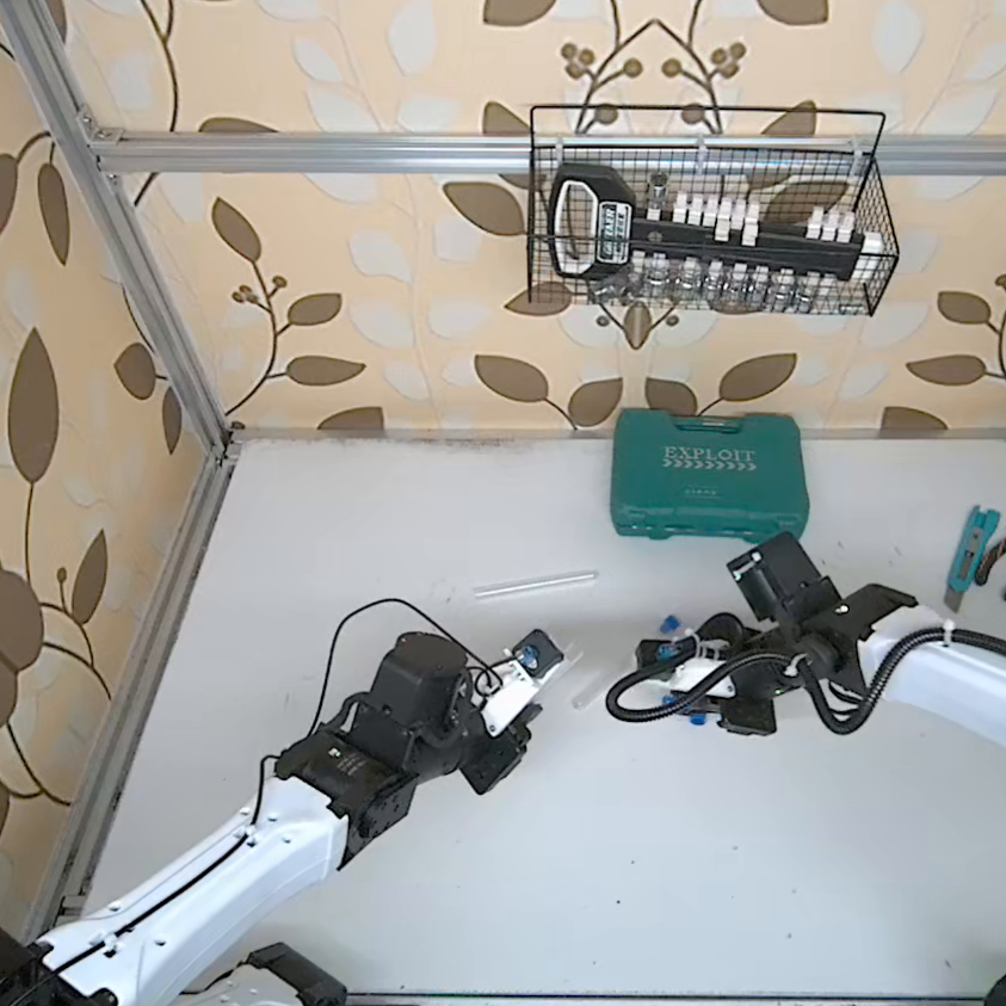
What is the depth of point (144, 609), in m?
1.107
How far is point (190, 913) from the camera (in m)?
0.483
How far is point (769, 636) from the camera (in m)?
0.771
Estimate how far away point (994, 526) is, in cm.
112.2
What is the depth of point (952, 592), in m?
1.064
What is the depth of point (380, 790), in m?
0.603
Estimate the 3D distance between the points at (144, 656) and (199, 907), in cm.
66.5
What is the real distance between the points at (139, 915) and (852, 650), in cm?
48.2
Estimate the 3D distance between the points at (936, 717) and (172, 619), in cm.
87.6
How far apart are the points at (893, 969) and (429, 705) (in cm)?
51.2
